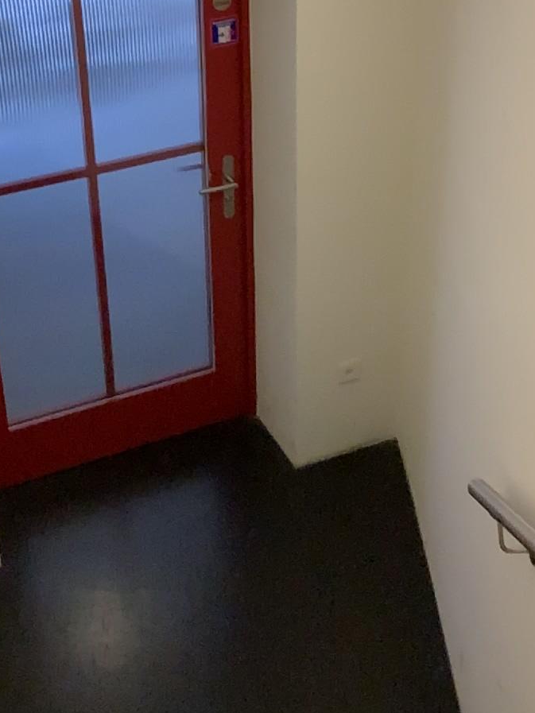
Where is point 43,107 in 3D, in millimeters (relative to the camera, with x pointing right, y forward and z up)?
(-664, 3685, 732)

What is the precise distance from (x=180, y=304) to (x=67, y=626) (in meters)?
1.11

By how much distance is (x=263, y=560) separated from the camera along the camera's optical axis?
4092 mm

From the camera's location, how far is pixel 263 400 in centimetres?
438

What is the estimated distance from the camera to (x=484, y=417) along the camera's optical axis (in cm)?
301

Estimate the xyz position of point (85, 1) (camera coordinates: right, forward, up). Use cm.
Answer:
(-52, 354, 102)

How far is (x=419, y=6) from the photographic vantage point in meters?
3.47

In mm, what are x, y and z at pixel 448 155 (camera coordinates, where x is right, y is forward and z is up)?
(470, 3273, 519)

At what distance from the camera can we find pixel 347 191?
379 centimetres

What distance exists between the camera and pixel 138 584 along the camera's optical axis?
13.1 feet

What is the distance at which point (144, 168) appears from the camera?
3.98m

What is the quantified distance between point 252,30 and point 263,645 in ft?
5.88

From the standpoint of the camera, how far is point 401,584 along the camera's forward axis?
158 inches

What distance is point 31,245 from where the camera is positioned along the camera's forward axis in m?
3.92
